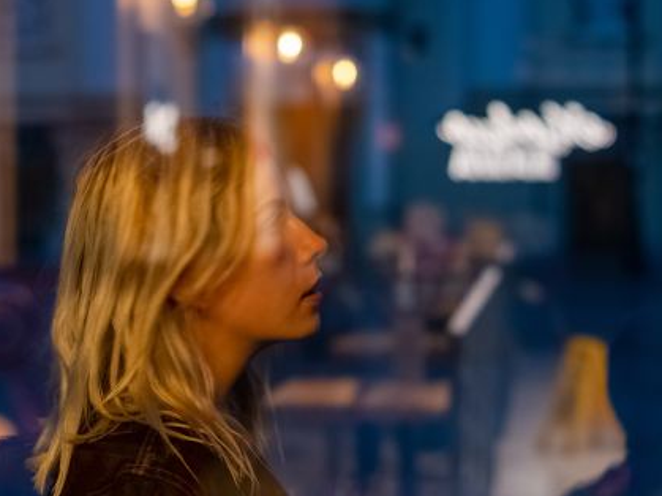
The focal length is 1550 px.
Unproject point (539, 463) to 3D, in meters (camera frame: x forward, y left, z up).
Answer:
(5.72, -0.76, -0.79)

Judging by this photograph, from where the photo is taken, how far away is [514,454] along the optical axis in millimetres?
6629

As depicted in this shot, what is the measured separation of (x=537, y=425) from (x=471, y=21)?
5402 millimetres

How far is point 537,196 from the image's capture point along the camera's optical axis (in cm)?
1048

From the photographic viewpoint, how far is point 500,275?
9.13 m

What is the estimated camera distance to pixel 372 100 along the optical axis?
12.1 metres

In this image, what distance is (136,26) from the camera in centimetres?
1115

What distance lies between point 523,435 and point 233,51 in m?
5.56

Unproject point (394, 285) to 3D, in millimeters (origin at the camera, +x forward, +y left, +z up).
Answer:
(9016, -365, -215)

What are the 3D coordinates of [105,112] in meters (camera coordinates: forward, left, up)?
(10.71, 1.56, 0.94)

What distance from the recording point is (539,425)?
625 centimetres

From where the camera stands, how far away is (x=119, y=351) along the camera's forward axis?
1.38 m

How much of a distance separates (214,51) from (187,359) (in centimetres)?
1005

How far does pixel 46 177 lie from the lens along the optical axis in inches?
479

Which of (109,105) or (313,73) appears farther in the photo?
(313,73)

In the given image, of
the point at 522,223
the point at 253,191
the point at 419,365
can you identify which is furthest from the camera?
the point at 522,223

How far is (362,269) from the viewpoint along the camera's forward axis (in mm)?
9839

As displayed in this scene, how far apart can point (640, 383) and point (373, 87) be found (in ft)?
29.3

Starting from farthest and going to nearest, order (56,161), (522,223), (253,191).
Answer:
(56,161), (522,223), (253,191)

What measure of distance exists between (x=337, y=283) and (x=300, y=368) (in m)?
2.51

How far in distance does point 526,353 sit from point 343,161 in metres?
4.18

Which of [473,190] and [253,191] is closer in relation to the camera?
[253,191]
